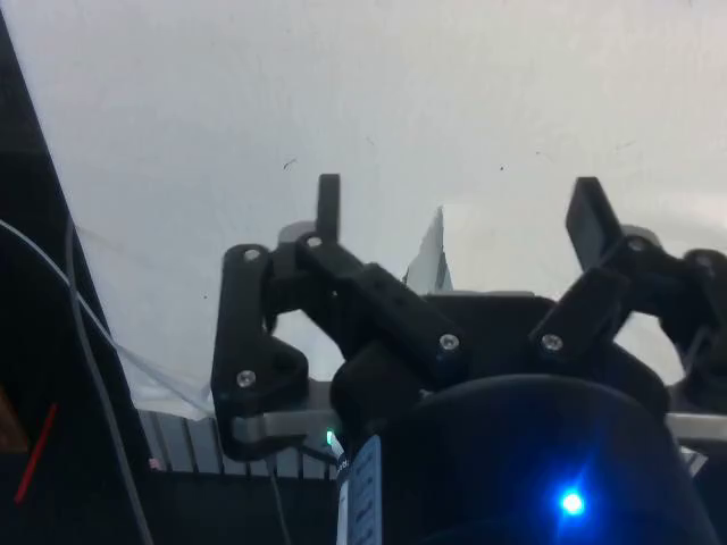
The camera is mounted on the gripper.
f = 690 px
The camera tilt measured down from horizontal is 46 deg.
